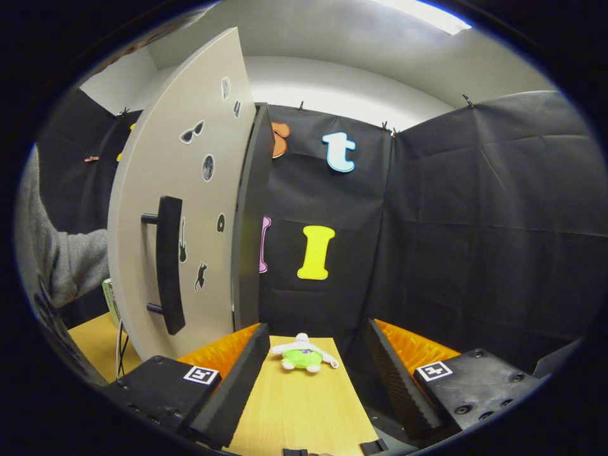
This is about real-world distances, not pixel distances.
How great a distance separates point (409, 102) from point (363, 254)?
1.350m

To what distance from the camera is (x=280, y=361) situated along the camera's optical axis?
60.9cm

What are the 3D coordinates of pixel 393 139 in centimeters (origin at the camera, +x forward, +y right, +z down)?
(100.5, 51.5, -59.2)

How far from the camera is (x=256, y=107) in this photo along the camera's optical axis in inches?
17.58

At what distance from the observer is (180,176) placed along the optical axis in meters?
0.198

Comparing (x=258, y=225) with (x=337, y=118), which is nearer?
(x=258, y=225)

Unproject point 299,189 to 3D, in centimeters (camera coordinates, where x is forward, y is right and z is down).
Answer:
(96.2, -2.4, -20.9)

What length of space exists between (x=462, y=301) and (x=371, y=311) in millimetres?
557

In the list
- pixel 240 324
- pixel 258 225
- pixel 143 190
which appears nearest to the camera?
pixel 143 190

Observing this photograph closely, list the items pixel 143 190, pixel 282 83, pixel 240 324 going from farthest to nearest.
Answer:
pixel 282 83 > pixel 240 324 > pixel 143 190

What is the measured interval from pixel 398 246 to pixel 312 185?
53.8 cm

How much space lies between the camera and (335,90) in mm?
1030

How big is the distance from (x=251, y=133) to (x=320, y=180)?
0.552 metres

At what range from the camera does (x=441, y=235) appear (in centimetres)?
67.8

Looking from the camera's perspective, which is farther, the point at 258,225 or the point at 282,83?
the point at 282,83

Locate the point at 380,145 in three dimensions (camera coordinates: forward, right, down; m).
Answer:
(1.012, 0.430, -0.537)

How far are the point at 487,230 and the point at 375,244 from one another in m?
0.607

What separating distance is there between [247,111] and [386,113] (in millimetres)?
1096

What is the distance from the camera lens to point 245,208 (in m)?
0.471

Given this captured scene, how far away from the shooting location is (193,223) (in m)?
0.251

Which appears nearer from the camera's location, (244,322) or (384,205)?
(244,322)

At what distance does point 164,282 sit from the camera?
13.4 cm

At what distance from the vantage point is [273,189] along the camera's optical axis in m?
0.945
